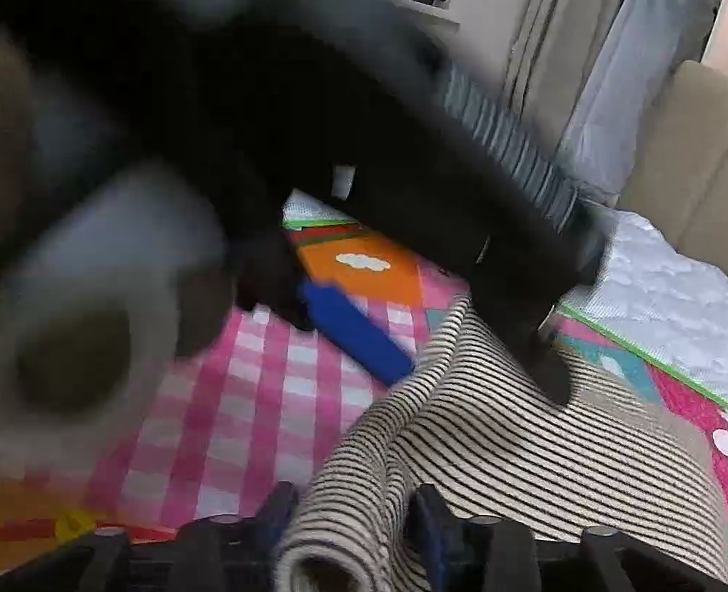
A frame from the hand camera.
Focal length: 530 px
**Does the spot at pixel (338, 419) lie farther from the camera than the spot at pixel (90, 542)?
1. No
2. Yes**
2. Yes

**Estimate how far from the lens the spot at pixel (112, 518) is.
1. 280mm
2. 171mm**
2. 171mm

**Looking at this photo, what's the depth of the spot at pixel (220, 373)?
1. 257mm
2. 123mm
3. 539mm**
1. 257mm

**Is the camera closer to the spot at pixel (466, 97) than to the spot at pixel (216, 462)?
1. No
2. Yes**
2. Yes

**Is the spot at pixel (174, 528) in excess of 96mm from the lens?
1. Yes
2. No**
1. Yes

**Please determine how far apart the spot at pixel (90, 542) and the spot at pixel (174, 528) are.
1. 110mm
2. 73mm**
1. 110mm

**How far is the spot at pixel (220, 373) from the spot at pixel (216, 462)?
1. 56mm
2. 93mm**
1. 56mm

